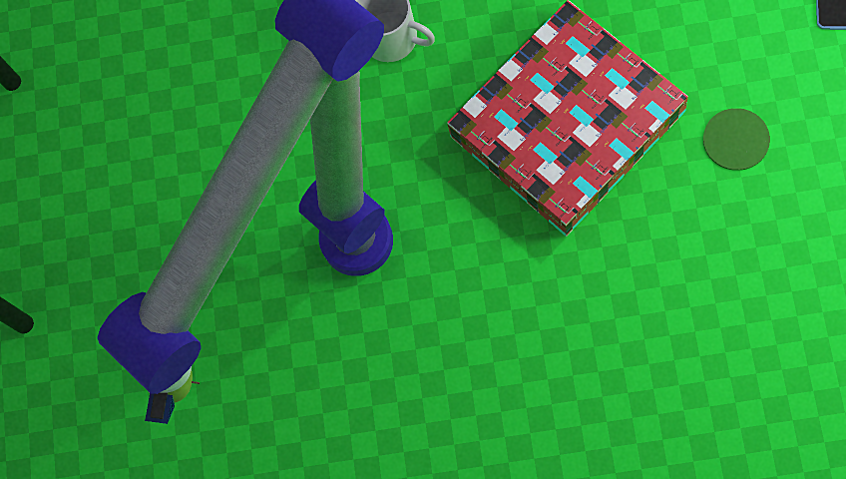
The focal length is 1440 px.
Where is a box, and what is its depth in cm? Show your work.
Pixel: (567, 117)
Endpoints: (504, 182), (630, 49)
Apparent size = sqrt((630 - 504)^2 + (182 - 49)^2) = 183 px
Actual size ≈ 25.8 cm
Distance = focal length * actual size / apparent size = 1440 * 25.8 / 183 = 203.0 cm
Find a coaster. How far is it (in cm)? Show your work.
Pixel: (736, 139)
Endpoints: (703, 139), (769, 139)
Apparent size = 769 - 703 = 66 px
Actual size ≈ 9.1 cm
Distance = focal length * actual size / apparent size = 1440 * 9.1 / 66 = 198.5 cm
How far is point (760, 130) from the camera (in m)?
2.03
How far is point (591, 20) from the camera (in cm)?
205.0
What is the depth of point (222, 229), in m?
1.55
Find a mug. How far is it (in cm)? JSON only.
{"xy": [396, 29], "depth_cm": 204.1}
